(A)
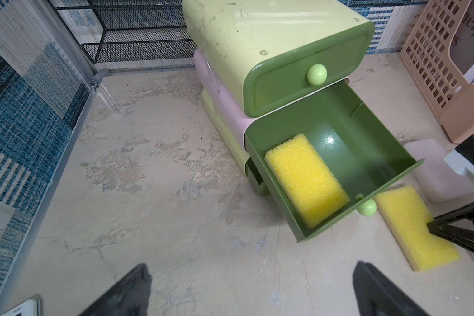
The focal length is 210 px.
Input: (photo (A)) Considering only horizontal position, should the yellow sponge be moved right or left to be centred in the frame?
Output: Left
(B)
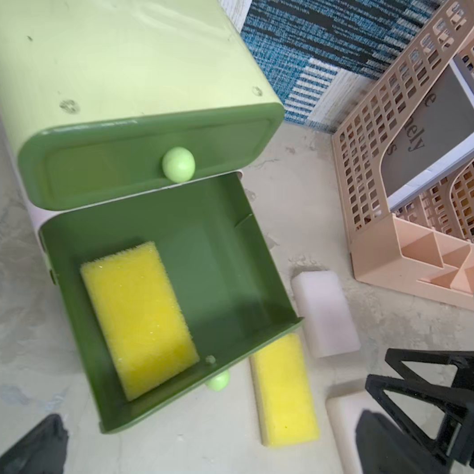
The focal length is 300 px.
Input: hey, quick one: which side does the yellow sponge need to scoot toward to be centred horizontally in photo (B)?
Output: Right
